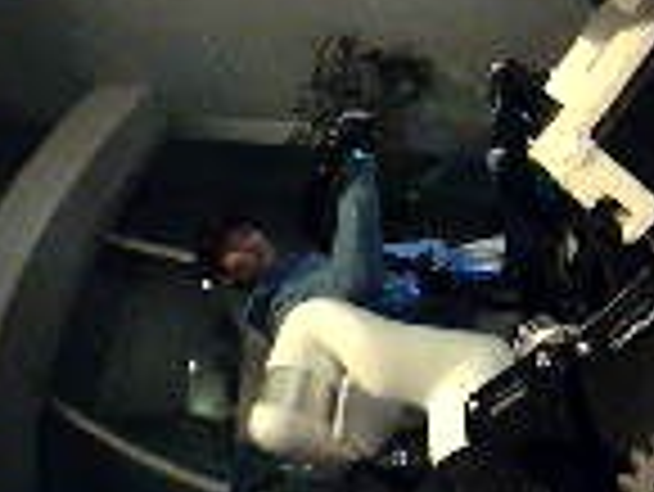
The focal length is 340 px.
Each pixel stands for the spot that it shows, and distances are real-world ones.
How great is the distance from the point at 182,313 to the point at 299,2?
6.986 ft

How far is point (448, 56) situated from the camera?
1.75 m

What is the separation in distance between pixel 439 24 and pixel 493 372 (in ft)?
6.25

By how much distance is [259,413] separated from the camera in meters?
0.35

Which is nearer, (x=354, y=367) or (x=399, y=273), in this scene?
(x=354, y=367)

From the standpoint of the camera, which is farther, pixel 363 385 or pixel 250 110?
pixel 250 110

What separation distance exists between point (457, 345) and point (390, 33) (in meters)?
1.93

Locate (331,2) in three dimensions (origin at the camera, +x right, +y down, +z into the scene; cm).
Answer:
(-6.1, -133.3, 162.7)

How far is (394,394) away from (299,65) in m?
2.22

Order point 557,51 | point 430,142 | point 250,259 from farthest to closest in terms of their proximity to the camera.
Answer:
point 430,142
point 557,51
point 250,259

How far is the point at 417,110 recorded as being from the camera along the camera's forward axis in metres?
2.20

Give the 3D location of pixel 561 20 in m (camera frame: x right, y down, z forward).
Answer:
(1.254, -1.218, 1.282)

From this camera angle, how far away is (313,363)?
0.38 m

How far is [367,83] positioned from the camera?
6.865 ft

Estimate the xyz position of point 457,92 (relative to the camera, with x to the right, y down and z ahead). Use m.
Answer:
(0.830, -0.995, 1.968)

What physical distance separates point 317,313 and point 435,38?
188.2 cm

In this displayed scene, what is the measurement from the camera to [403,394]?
33.3cm

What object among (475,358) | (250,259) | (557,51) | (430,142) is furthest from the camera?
(430,142)

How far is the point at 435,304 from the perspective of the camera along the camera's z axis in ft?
2.96

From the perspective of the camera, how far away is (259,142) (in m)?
2.89

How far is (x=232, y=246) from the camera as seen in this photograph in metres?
0.86

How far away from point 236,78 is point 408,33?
1313mm

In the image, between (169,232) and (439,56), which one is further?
(169,232)
